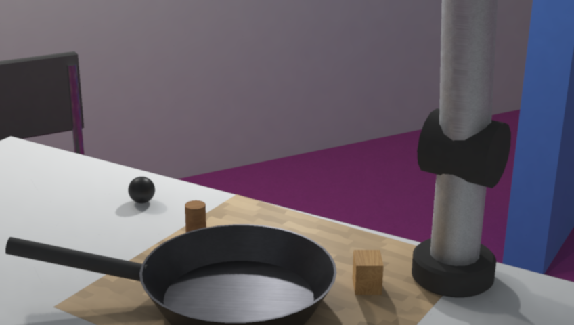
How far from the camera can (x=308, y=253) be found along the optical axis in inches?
46.42

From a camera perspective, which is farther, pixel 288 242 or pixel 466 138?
pixel 288 242

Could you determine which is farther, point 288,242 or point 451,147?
point 288,242

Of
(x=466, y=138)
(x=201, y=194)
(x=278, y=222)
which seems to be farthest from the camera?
(x=201, y=194)

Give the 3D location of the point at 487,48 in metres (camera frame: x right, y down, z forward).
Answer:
(0.225, -0.128, 1.024)

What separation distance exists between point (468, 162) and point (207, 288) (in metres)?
0.361

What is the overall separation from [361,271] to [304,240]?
9.6cm

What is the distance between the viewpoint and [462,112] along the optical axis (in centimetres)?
105.9

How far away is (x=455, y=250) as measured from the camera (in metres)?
1.136

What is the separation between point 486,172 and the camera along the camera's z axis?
1.069 metres

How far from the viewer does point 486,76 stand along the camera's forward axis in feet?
3.415

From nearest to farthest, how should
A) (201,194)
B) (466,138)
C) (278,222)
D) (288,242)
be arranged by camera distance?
(466,138) < (288,242) < (278,222) < (201,194)

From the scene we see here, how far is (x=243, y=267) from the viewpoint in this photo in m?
1.198

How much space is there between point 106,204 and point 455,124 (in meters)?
0.575

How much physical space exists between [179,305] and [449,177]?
0.365 metres

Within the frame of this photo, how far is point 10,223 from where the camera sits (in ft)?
4.330

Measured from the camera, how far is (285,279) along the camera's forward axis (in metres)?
1.170

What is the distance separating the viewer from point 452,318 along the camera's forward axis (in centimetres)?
109.7

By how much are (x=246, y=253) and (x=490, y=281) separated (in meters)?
0.320

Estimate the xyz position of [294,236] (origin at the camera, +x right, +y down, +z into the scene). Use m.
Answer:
(0.010, 0.098, 1.199)

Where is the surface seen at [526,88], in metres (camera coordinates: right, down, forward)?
(0.756, -0.233, 2.864)

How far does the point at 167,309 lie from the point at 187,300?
94mm
